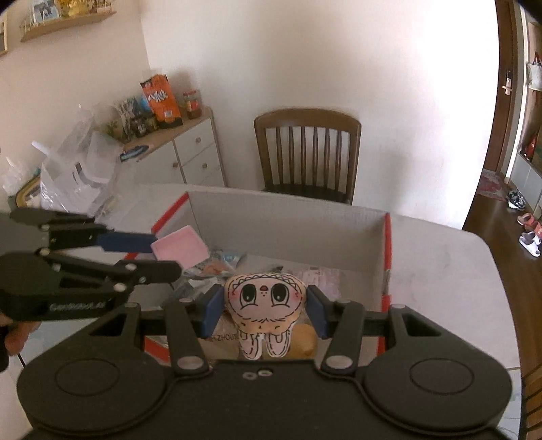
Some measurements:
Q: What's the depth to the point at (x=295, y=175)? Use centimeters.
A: 115.5 centimeters
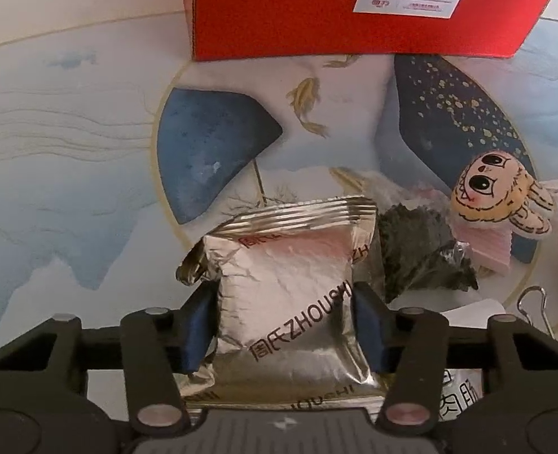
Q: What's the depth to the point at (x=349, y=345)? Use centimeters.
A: 13.3 centimeters
